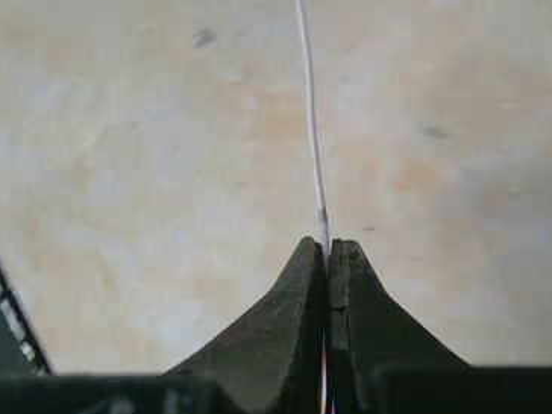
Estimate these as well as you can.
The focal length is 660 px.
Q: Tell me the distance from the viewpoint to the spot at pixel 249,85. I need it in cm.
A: 20.8 cm
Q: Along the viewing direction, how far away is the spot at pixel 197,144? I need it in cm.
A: 22.7 cm
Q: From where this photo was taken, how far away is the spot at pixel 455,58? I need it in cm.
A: 16.6 cm
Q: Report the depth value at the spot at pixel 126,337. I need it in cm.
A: 27.5 cm
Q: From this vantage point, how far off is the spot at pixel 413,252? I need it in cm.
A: 18.8 cm
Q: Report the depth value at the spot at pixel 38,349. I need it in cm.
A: 31.5 cm
